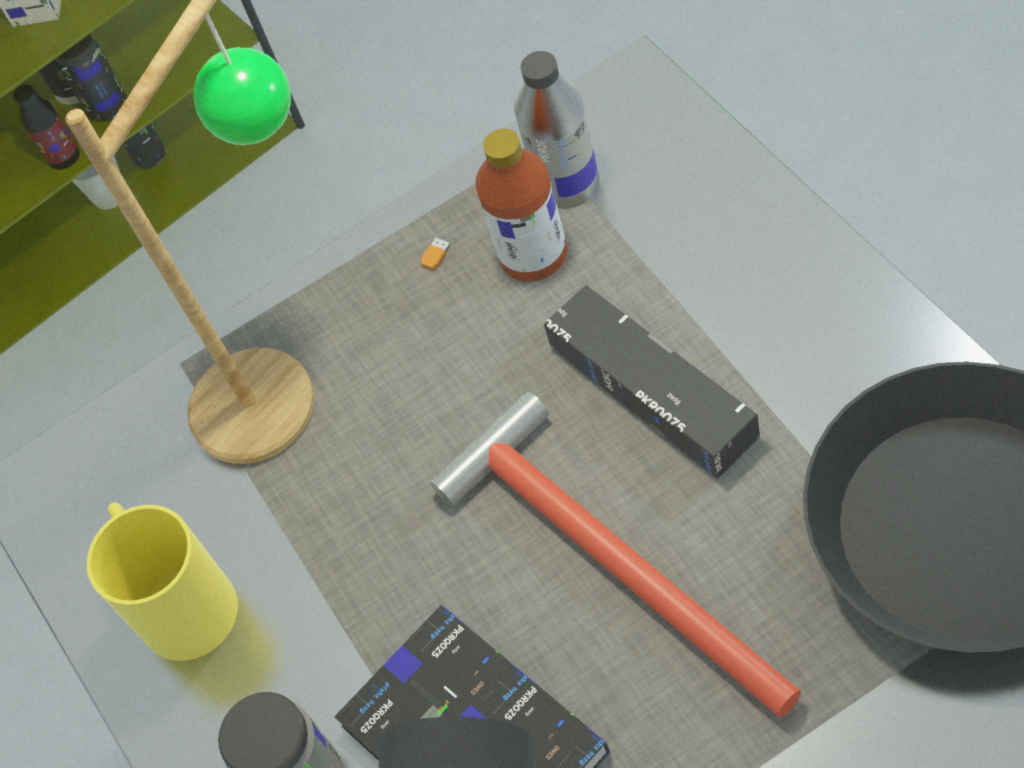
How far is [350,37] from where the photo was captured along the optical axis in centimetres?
274.4

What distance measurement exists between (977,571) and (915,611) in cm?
5.7

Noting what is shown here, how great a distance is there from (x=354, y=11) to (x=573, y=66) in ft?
1.276

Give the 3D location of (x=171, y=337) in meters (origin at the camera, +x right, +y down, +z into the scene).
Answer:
(-0.492, -0.067, 2.505)

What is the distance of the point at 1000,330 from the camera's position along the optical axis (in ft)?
7.454

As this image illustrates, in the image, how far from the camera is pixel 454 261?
5.028 ft

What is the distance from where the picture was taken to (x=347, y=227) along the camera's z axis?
2551 mm

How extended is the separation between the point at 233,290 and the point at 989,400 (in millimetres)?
1420

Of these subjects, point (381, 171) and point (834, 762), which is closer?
point (834, 762)

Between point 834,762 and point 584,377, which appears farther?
point 584,377

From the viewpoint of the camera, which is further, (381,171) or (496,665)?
(381,171)

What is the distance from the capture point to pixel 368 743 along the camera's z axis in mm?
1293

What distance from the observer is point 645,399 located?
1383 millimetres

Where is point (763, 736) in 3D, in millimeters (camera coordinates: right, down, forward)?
(183, 257, 1265)

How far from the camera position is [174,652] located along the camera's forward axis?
4.481 feet

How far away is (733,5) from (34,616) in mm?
1355

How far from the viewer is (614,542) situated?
1.339 meters
